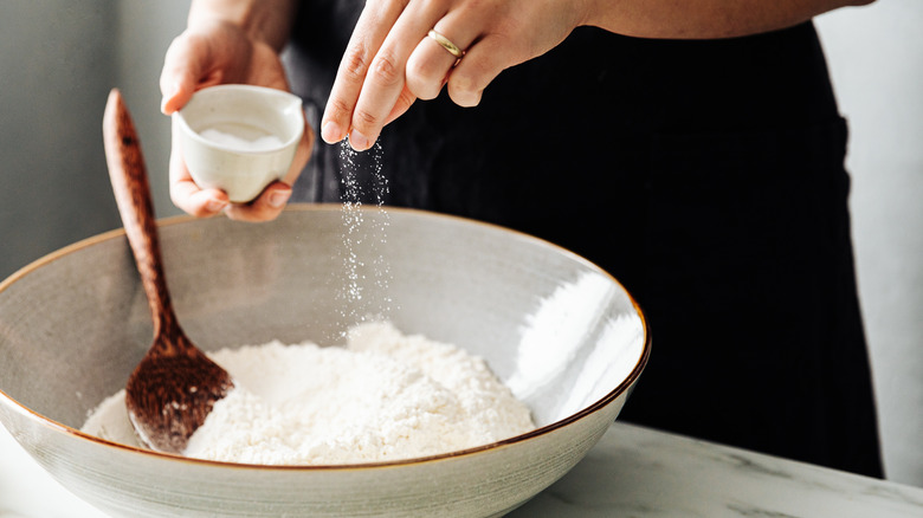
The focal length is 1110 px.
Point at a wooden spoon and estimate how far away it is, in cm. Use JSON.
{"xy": [170, 355], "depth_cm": 62.7}
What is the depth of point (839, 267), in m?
0.748
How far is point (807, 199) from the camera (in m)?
0.724
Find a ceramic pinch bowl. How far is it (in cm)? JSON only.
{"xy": [239, 137], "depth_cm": 68.1}
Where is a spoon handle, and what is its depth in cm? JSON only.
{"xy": [136, 209], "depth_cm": 66.5}
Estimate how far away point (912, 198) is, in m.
0.946
